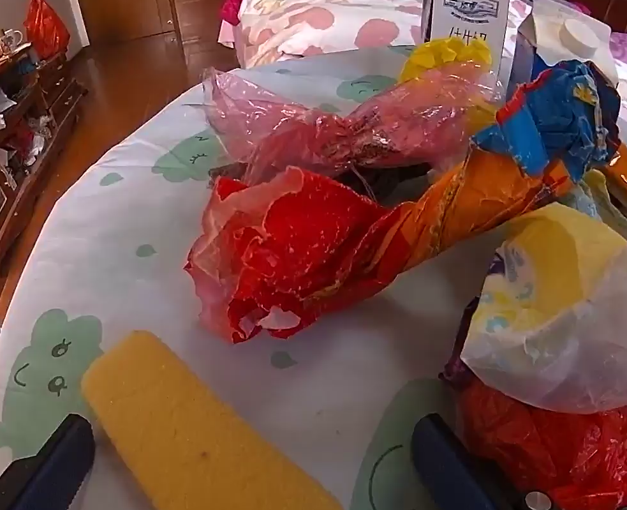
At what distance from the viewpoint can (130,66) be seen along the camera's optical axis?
2.40m

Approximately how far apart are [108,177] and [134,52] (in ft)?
10.84

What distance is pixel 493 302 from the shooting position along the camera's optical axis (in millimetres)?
77

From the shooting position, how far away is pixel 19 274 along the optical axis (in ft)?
3.13

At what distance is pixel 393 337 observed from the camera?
0.14 m

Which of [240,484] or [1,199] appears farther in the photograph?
[1,199]

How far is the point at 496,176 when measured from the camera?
0.10 meters

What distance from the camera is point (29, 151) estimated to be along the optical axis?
1.21 meters

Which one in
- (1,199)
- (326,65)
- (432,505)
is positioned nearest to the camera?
(432,505)

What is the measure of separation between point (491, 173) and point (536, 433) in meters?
0.07

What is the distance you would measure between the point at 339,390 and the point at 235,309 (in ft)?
0.14

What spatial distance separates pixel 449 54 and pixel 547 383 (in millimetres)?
147

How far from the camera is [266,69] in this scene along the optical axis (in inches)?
12.03

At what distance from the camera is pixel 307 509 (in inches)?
2.43

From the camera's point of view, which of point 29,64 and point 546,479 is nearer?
point 546,479

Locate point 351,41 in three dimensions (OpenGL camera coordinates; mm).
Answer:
(95, 448, -741)

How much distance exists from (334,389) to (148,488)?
2.65 inches

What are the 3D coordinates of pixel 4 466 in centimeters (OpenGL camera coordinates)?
(-9.8, -6.6, -8.4)

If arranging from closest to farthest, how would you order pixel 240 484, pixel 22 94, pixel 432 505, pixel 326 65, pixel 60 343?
pixel 240 484
pixel 432 505
pixel 60 343
pixel 326 65
pixel 22 94

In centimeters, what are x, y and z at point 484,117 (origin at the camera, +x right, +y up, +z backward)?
(6.6, 5.4, -13.5)

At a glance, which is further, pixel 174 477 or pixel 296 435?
pixel 296 435

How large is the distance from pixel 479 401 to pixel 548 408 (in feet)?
0.07

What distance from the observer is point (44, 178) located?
1286mm
